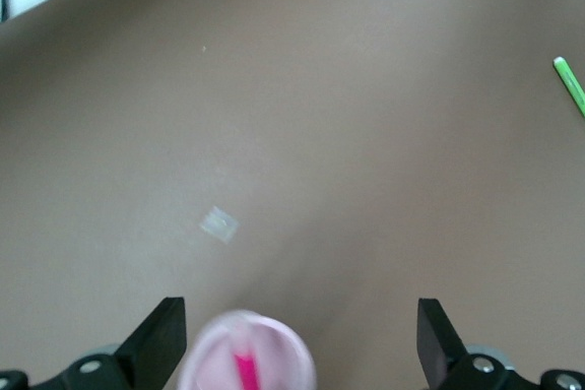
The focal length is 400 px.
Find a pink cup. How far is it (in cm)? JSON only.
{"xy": [212, 368], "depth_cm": 31.2}
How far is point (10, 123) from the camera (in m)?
0.359
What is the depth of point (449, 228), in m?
0.464
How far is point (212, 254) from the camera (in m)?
0.380
